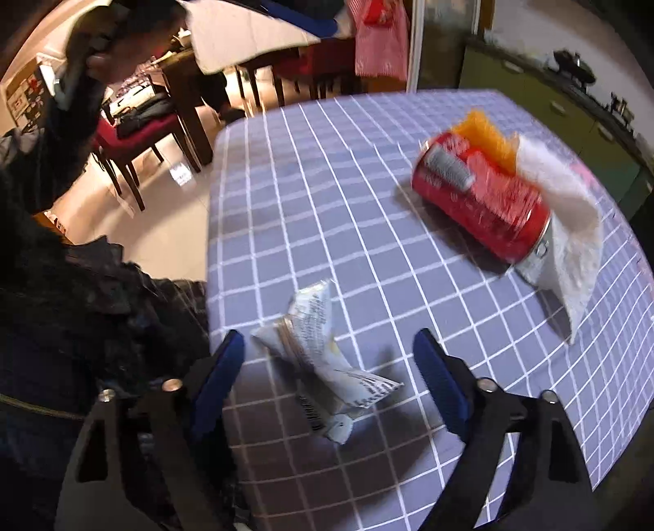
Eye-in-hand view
Out of pixel (221, 165) and pixel (470, 144), which is closer in?
pixel (470, 144)

Depth of pixel (267, 193) from the viewer, in cm? Leave out the unit.
21.5

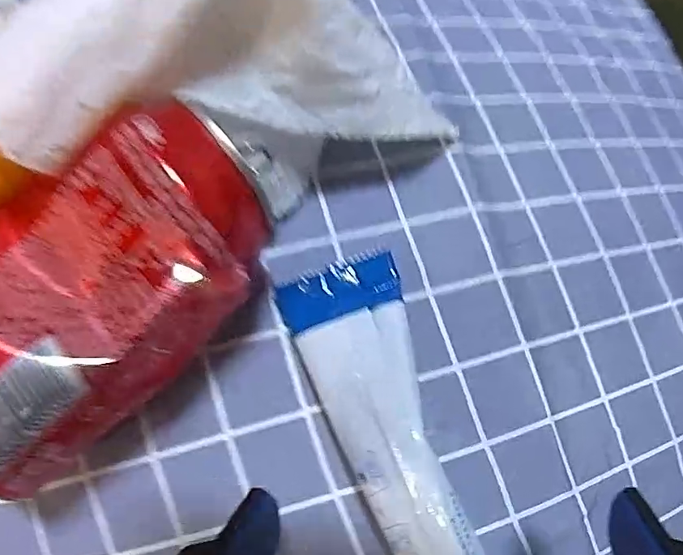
Out of the checked tablecloth at (570, 178) and the red cola can at (74, 299), which is closer in?
red cola can

Depth of the white paper towel at (164, 40) from the viewer, in cm? Leave out the unit.
11.4

